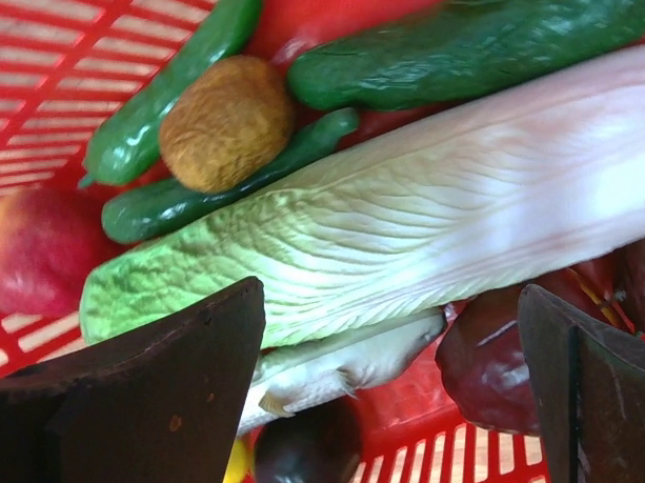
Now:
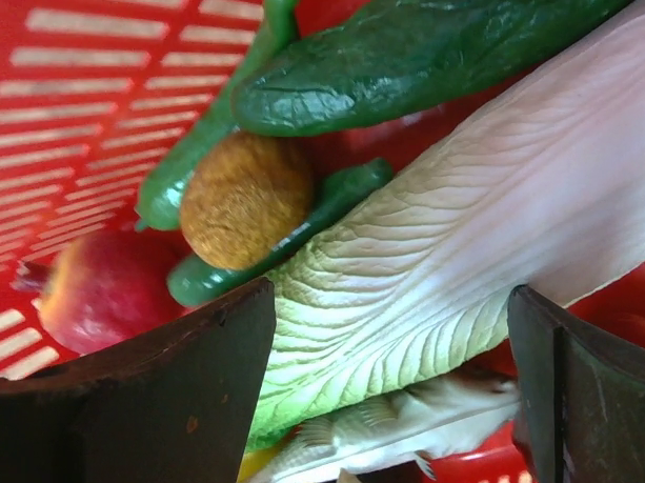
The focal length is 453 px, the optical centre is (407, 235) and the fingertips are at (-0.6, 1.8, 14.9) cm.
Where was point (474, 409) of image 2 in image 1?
[392, 324]
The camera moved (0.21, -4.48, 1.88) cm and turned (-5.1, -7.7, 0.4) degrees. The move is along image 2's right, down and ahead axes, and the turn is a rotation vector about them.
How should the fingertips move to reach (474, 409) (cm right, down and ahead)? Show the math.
Match in image 1: (392, 324)
Lens distortion: small
With the camera's turn undone = (392, 324) rotated by (5.1, 7.7, -0.4) degrees = (453, 283)
Shift in y = 283 - 409 = -126 px
Pixels from centre = 283 - 235 = 48 px
Depth = (focal length × move down - pixels from centre × move ahead) / shift = (453 × (-4.48) - 48 × 1.88) / (-126) = (-2029.44 - 90.24) / (-126) = -2119.68 / (-126) = 16.8 cm
Right of the camera = (x - centre x) × depth / focal length = (474 - 407) × 16.8 / 453 = 2.5 cm
Down from the camera = (y - centre y) × depth / focal length = (409 - 235) × 16.8 / 453 = 6.5 cm
From the fingertips = (right, down, depth) - fingertips = (2.5, 6.5, 16.8) - (-0.6, 1.8, 14.9) = (3.1, 4.7, 1.9) cm
Between the fingers? no
